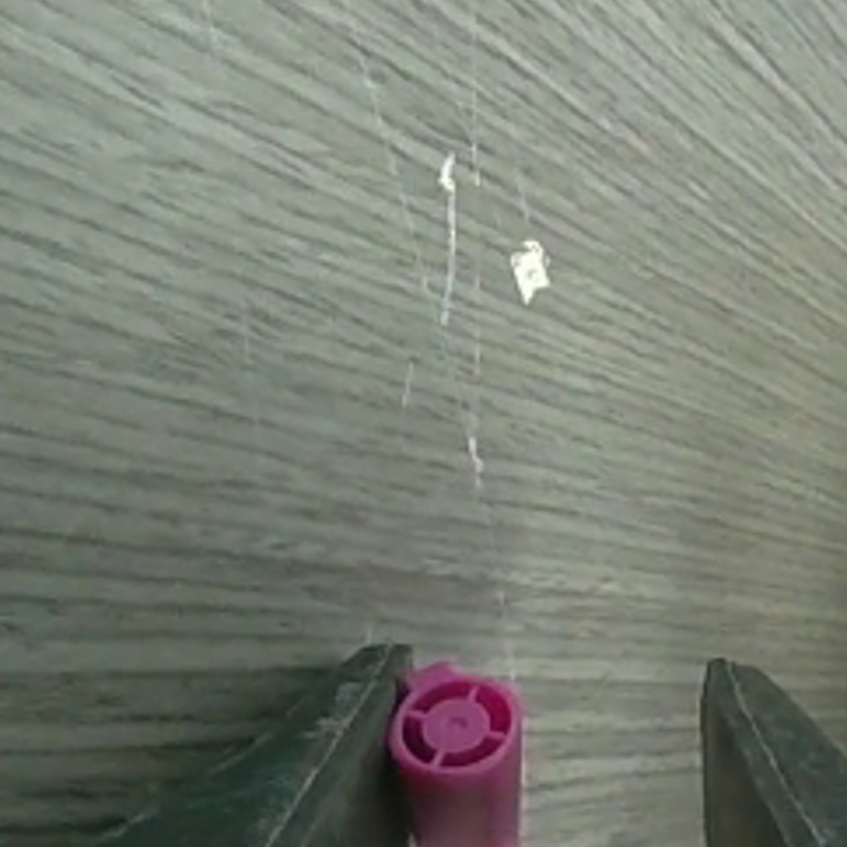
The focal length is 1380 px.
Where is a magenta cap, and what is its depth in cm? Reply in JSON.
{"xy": [467, 796], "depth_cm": 13.2}
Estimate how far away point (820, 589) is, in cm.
25.8
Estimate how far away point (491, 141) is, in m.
0.156
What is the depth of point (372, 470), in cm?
14.5
